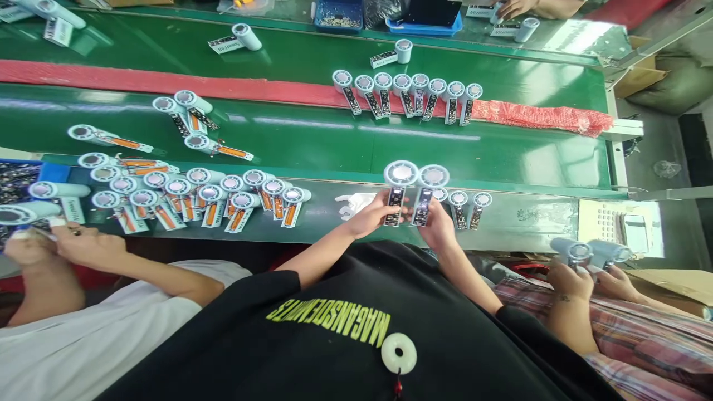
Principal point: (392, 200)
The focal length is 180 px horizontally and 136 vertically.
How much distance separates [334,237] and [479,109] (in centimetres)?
72.4

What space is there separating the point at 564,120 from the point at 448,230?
0.778 m

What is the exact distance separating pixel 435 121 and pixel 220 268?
1.065 meters

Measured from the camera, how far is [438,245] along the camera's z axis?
0.315 metres

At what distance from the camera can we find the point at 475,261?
1048 millimetres

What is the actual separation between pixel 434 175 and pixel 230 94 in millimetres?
743

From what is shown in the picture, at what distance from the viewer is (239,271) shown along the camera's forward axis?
64.1 cm

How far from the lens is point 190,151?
1.745 feet

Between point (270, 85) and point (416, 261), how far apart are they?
0.820 meters

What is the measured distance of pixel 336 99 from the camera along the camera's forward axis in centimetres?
57.4

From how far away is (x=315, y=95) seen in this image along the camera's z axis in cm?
56.7

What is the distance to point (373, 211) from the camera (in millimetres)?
284

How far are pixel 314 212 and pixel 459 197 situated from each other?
1.457 feet

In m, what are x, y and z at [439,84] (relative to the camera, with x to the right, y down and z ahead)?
(0.149, -0.482, 0.549)

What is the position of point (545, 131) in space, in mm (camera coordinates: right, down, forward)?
(596, -349, 677)

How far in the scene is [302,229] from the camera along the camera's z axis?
0.540m

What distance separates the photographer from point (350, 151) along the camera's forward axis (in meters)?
0.574

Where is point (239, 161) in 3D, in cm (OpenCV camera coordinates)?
(-49.2, -16.4, 56.3)
